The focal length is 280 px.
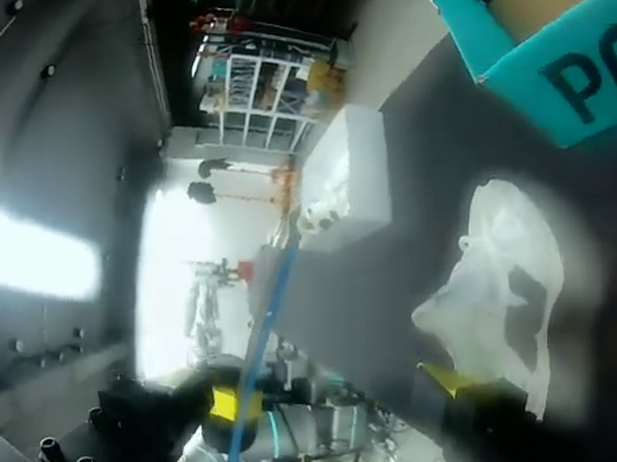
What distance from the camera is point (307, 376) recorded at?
3095 millimetres

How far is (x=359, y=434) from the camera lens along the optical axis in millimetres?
1677

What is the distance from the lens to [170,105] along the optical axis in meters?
4.822

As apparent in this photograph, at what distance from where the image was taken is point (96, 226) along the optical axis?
136.27 inches

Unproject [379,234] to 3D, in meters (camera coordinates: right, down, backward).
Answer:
(0.157, 0.006, -0.618)

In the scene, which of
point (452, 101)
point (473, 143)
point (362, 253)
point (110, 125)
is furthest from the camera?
point (110, 125)

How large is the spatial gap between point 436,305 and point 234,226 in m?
4.843

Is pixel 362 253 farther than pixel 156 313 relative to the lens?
No

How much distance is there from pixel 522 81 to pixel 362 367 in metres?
0.641

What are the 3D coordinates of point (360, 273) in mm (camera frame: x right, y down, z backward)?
(129, 103, -686)

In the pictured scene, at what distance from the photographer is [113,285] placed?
403.0 cm

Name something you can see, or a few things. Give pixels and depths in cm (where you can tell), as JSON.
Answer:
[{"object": "shoe", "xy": [500, 289], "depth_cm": 21.4}, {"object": "teal shoebox", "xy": [567, 34]}]

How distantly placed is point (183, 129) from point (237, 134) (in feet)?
3.753

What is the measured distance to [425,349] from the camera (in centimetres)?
41.3

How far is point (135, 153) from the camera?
4.342m

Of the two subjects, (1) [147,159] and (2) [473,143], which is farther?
(1) [147,159]

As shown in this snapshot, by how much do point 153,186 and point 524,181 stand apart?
5.491m

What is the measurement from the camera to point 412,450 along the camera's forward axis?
124.8 cm
